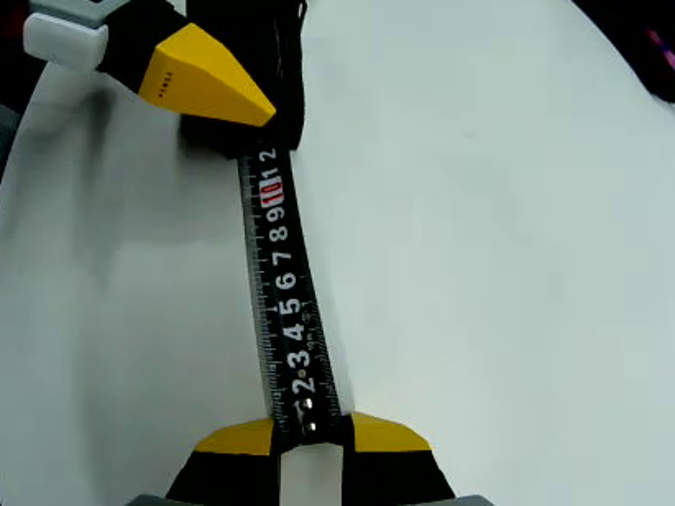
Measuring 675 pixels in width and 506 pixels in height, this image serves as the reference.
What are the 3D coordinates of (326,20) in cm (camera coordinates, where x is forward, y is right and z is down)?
(20.0, -0.5, -15.8)

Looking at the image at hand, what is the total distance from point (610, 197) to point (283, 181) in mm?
200

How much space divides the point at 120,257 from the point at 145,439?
0.283 feet

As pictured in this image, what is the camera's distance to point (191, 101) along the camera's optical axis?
0.110m

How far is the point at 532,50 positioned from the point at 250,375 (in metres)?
0.293

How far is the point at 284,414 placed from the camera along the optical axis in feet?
0.362

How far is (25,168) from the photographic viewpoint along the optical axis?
160 mm

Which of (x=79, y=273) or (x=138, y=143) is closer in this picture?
(x=79, y=273)

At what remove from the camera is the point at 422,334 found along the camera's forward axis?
14.0cm

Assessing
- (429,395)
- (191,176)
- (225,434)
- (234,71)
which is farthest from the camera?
(191,176)

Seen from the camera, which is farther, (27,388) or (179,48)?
(27,388)

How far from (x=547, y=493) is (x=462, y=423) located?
0.070 metres

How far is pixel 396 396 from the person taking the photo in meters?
0.131

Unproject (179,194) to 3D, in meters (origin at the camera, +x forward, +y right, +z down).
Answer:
(0.156, -0.076, -0.028)

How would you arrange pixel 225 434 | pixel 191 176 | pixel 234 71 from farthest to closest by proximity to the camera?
1. pixel 191 176
2. pixel 234 71
3. pixel 225 434

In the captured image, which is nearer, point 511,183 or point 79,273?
point 79,273

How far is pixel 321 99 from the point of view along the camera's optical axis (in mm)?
176

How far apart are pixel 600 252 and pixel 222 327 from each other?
0.202 m

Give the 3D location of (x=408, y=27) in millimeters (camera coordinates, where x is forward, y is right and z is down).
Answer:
(202, 52, -156)

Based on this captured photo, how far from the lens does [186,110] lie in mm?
113

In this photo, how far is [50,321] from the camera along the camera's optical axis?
130 mm

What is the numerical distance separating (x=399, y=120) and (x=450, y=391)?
135 mm

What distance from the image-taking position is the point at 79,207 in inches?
5.96
